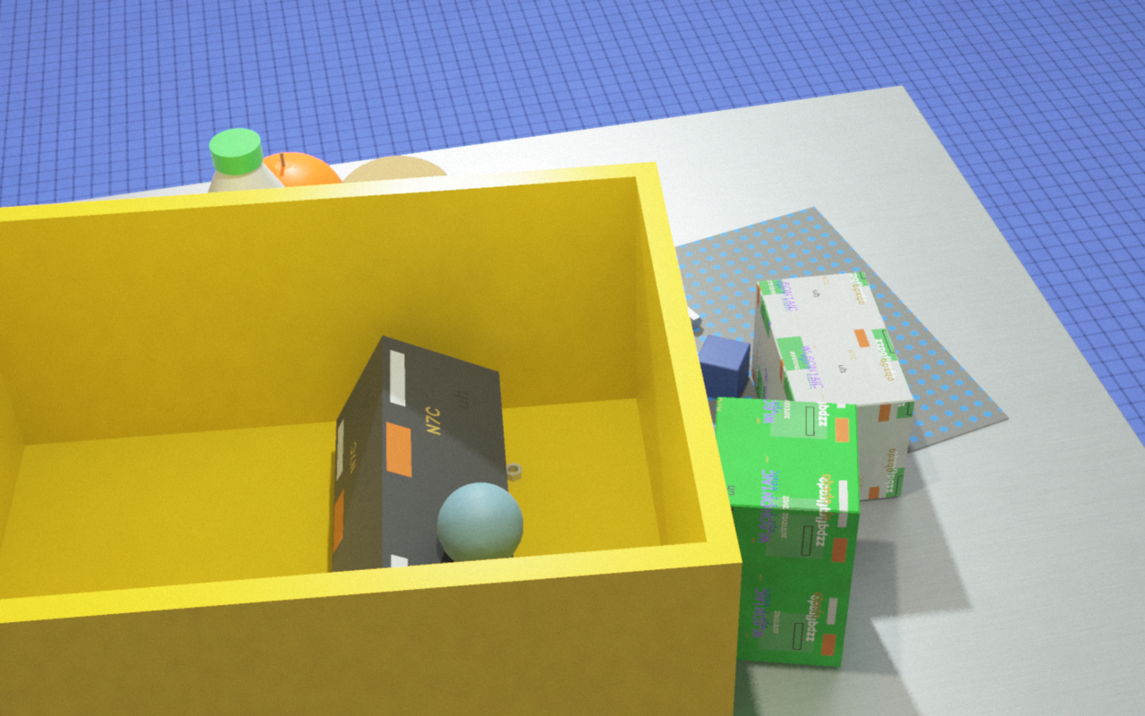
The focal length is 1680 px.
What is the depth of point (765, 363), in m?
1.006
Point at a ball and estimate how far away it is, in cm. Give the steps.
Location: (479, 524)
Edge pixels: (438, 524), (521, 518)
Size in pixels = √((521 - 438)² + (524 - 518)²) = 83 px
Physical size ≈ 4.1 cm
Distance from the camera = focal length · physical size / size in pixels = 1680 · 4.1 / 83 = 83.0 cm
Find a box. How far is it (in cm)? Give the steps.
Location: (792, 524)
Edge pixels: (787, 401), (787, 662)
Size in pixels = 662 - 401 = 261 px
Physical size ≈ 13.9 cm
Distance from the camera = focal length · physical size / size in pixels = 1680 · 13.9 / 261 = 89.5 cm
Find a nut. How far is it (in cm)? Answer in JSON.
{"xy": [513, 468], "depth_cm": 99.5}
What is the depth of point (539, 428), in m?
1.024
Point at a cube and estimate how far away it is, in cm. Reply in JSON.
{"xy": [724, 366], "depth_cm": 102.5}
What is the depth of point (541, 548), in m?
0.950
